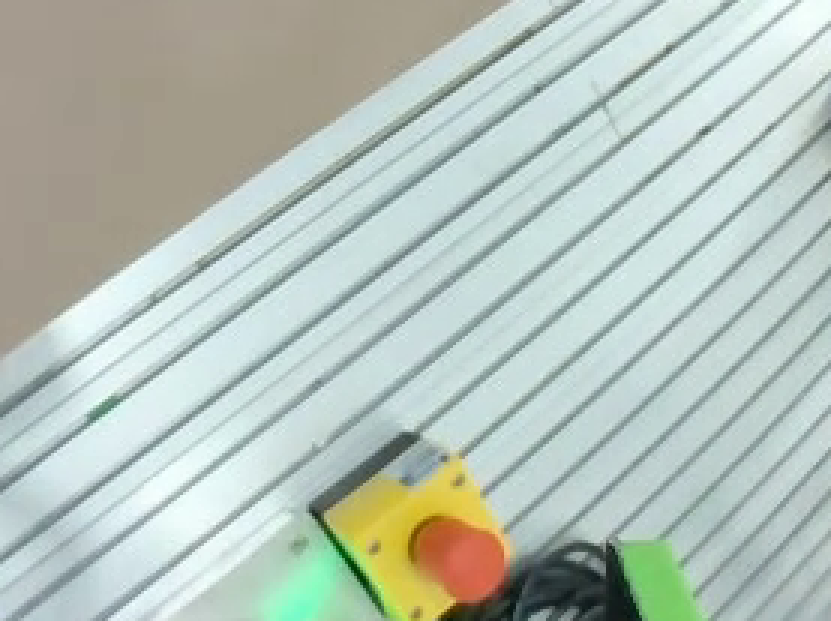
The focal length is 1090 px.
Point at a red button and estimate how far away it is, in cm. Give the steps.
Position in the image: (457, 553)
Edge pixels: (424, 522), (498, 588)
Size in the image = √((498 - 424)² + (588 - 522)²) = 99 px
Real size ≈ 5.1 cm
Distance = focal length × real size / size in the image = 1090 × 5.1 / 99 = 56.2 cm
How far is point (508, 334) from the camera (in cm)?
63.1
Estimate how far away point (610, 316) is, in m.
0.659
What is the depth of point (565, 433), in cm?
65.6
